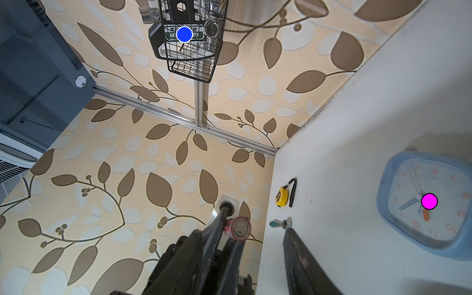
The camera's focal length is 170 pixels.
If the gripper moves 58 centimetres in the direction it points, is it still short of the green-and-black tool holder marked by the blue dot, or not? No.
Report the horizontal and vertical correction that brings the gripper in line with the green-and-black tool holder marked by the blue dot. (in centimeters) Left: 10.6 centimetres; up: 12.1 centimetres.
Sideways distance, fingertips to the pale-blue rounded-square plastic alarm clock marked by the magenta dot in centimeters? Right: 19.6 centimetres.
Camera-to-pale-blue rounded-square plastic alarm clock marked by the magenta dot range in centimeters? 17.1 centimetres.
